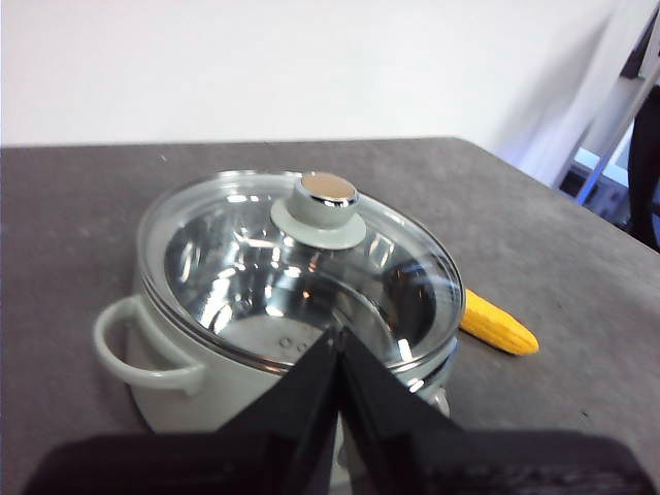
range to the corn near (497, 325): 50.7 centimetres
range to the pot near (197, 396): 27.3 centimetres
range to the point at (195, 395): 27.4 centimetres
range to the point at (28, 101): 60.5 centimetres
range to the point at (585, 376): 52.5 centimetres
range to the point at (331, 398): 10.7 centimetres
